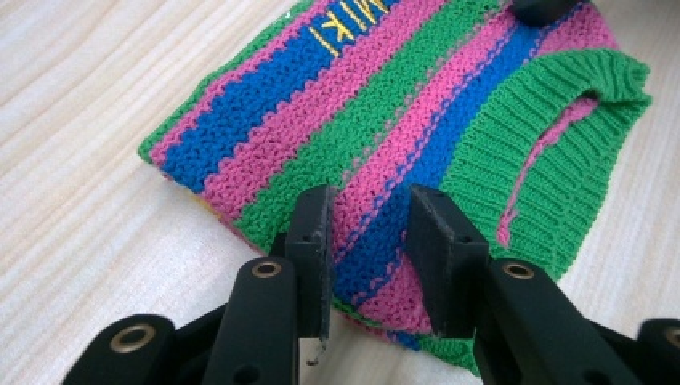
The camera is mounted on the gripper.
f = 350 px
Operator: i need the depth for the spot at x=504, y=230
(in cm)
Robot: 10.0 cm
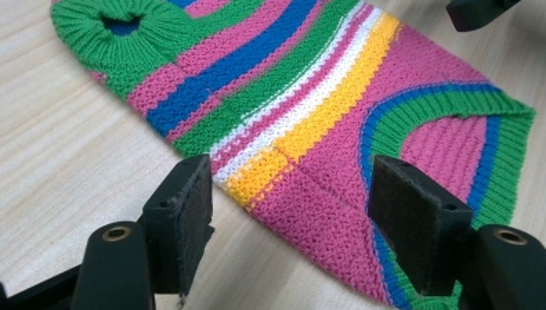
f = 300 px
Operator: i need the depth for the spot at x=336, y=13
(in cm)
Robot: 19.7 cm
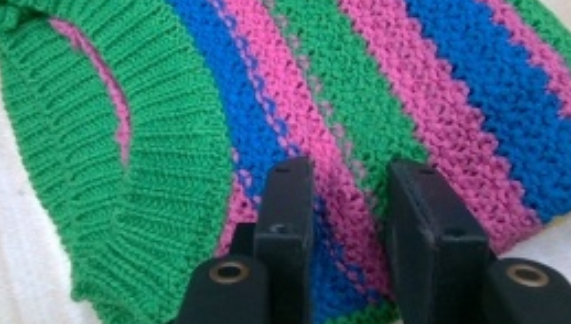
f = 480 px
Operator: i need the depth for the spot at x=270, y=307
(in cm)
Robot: 6.7 cm
